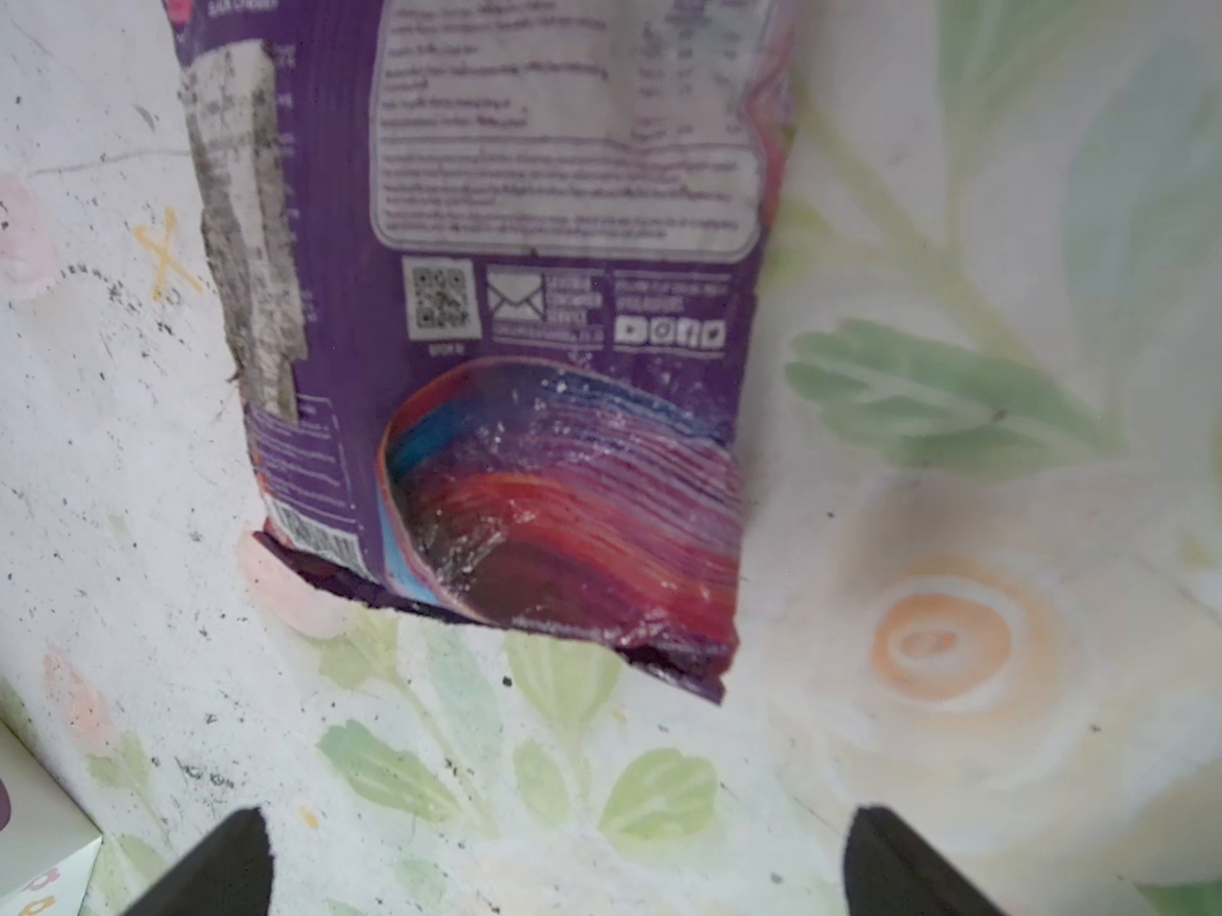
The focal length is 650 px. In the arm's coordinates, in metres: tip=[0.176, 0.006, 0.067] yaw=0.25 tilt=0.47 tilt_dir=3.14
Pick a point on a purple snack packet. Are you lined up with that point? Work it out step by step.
Purple snack packet: pixel (483, 55)
Going straight down, the gripper lands at: (665, 633)
Gap right in the picture ≈ -0.024 m
Gap up in the picture ≈ 0.101 m
Picture right, in the arm's axes = (cos(yaw), sin(yaw)) = (cos(0.25), sin(0.25)) = (0.969, 0.247)
Picture up, in the arm's axes = (-sin(yaw), cos(yaw)) = (-0.247, 0.969)
Move = gap right × picture right + gap up × picture up = -0.024 × (0.969, 0.247) + 0.101 × (-0.247, 0.969) = (-0.048, 0.092) m
Target = tip + move = (0.176, 0.006) + (-0.048, 0.092) = (0.128, 0.098) m
Length of the move = √((-0.048)² + 0.092²) = 0.104 m
Lined up (within 0.02 m)? 0.104 ≥ 0.02, so no
